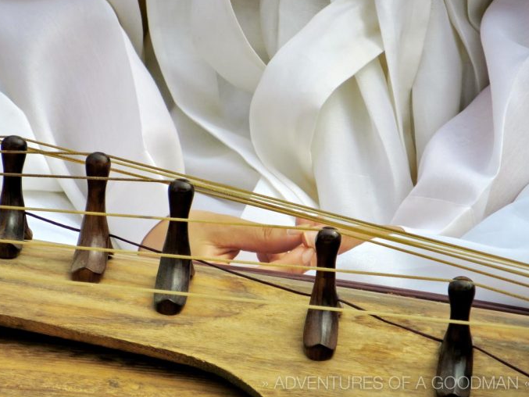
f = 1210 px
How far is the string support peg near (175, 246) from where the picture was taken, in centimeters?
60.0cm.
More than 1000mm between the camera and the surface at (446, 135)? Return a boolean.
False
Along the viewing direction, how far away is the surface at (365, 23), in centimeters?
86.8cm.
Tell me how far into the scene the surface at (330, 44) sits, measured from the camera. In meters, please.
0.854m.
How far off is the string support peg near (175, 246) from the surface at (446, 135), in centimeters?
30.4cm.
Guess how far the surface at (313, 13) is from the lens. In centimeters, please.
89.2cm.
